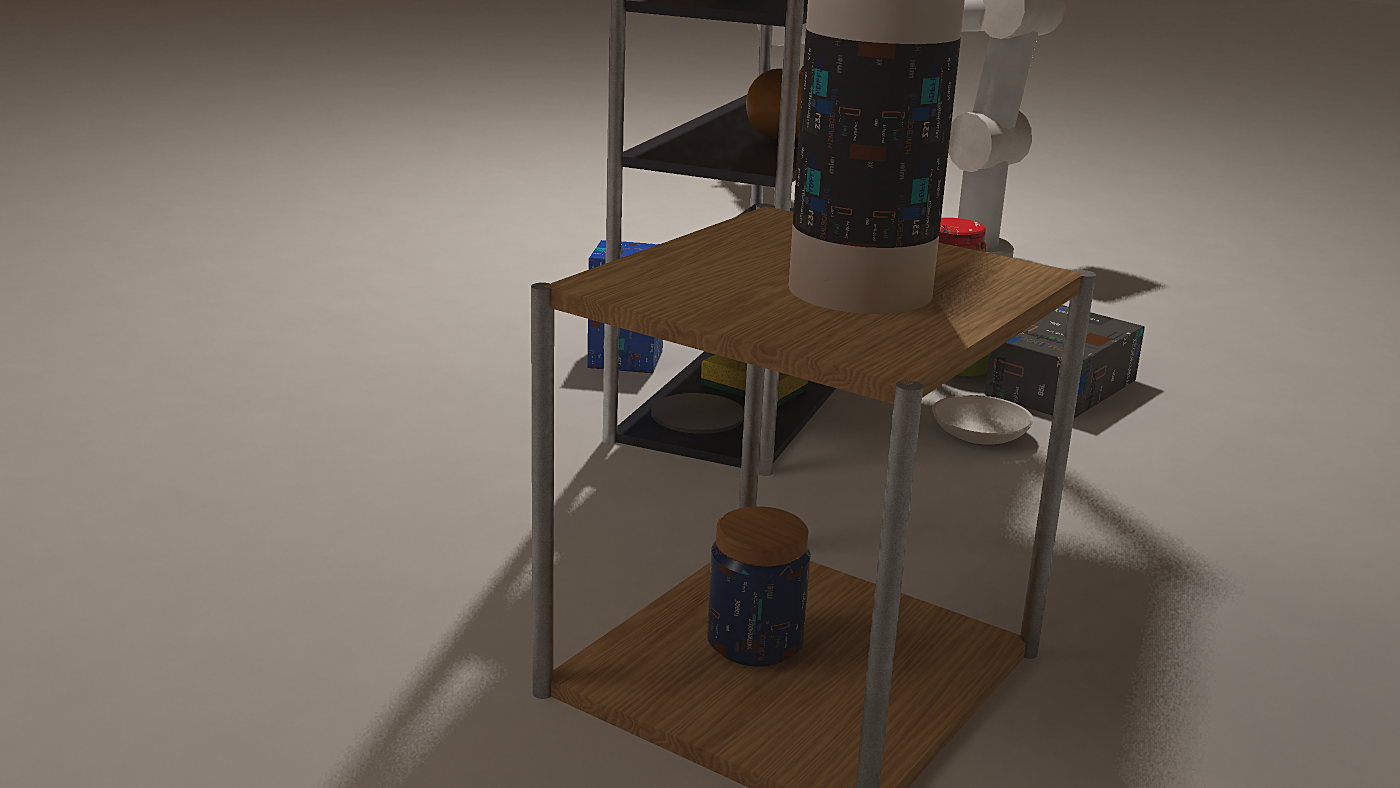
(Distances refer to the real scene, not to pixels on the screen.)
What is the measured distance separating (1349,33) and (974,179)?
3170 mm

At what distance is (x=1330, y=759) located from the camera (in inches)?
36.53

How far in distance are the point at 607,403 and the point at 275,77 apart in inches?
77.71

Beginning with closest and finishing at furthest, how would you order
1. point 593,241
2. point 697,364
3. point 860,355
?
point 860,355
point 697,364
point 593,241

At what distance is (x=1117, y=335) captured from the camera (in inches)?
58.87

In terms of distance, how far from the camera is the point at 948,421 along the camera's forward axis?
140.8 cm

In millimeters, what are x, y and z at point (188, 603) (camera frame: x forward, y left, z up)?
(1047, 378, -155)

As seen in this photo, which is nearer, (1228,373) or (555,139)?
(1228,373)

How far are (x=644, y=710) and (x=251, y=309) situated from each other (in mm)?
921

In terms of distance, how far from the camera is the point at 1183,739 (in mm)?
942

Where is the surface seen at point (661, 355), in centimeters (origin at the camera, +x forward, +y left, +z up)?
(156.4, 4.2, 4.2)

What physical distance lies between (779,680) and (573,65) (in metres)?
2.53

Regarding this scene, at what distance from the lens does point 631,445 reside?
133.9cm

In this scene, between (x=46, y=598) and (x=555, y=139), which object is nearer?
(x=46, y=598)

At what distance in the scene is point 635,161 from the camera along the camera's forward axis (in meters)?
1.24

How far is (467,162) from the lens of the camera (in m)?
2.36

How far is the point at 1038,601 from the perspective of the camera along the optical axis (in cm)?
100.7

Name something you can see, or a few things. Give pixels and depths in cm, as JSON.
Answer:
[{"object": "bowl", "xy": [982, 418], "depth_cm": 142.2}, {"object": "box", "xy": [1039, 360], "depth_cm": 144.2}]
